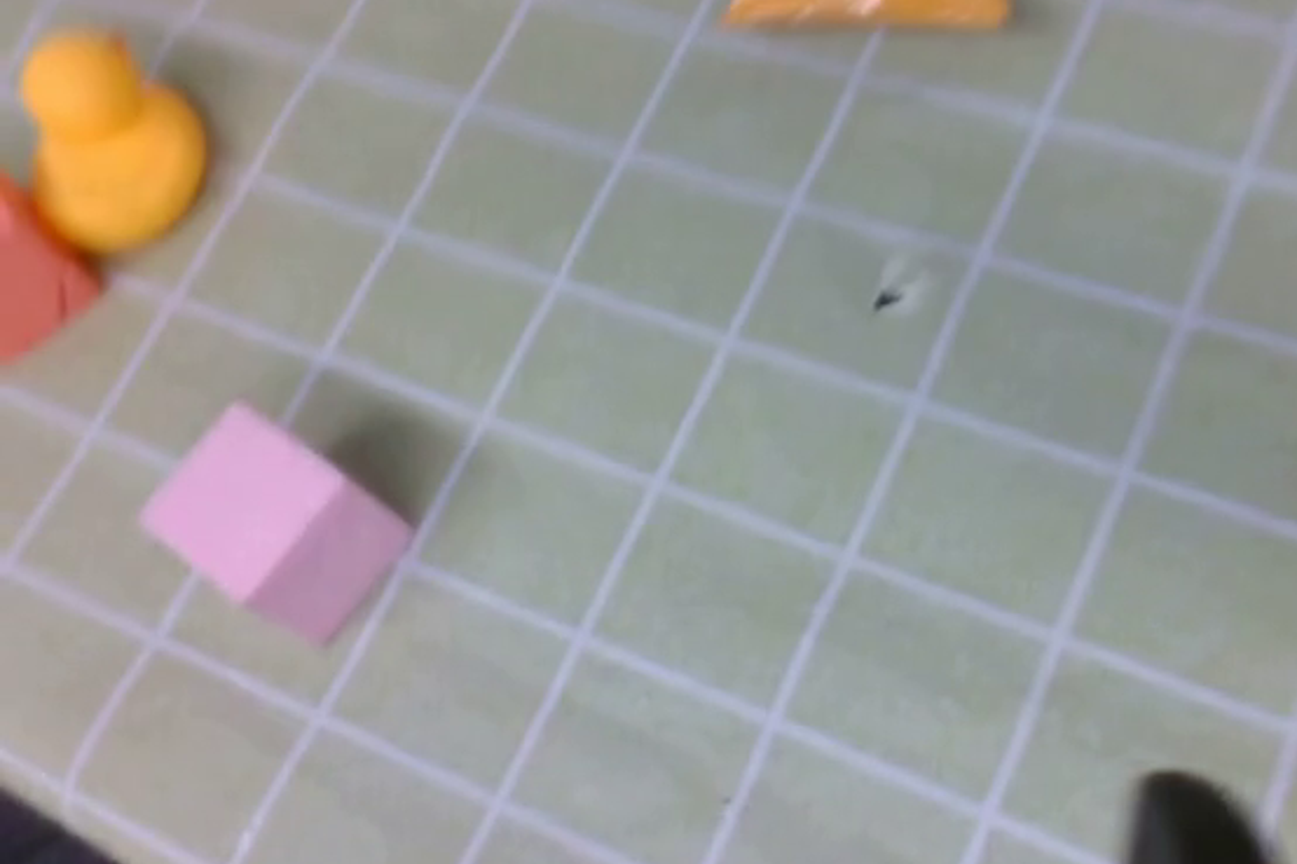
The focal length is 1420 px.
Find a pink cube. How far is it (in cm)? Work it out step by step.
Location: (258, 511)
Endpoints: (188, 458), (363, 595)
Size in the image = sqrt((363 - 188)^2 + (595 - 458)^2) = 222 px
Physical size ≈ 4.9 cm
Depth = focal length * physical size / size in the image = 1420 * 4.9 / 222 = 31.3 cm
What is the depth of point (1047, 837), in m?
0.286
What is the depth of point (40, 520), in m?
0.357
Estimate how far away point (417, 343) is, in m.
0.356
